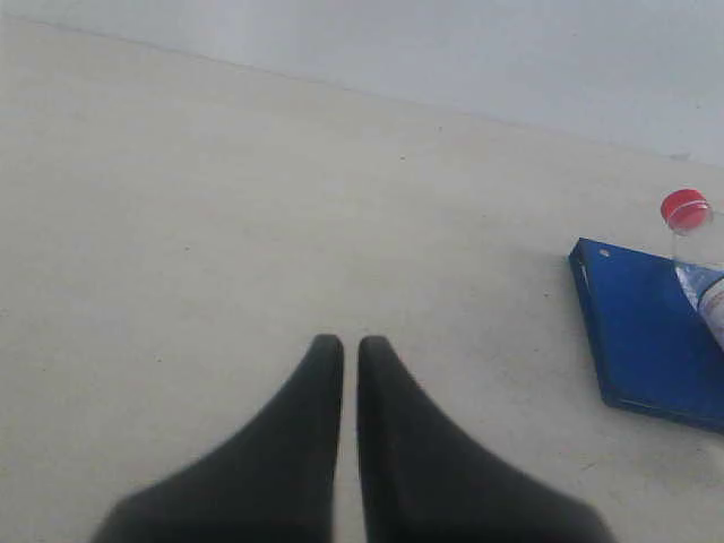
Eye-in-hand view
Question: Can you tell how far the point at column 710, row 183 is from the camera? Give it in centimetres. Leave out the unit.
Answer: 63.9

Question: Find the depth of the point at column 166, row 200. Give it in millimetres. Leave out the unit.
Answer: 427

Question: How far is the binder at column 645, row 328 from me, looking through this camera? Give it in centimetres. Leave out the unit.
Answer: 38.3

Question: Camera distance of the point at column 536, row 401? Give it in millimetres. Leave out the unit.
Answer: 339

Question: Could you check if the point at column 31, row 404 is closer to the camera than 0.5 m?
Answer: yep

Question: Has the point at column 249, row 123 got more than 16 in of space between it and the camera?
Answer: yep

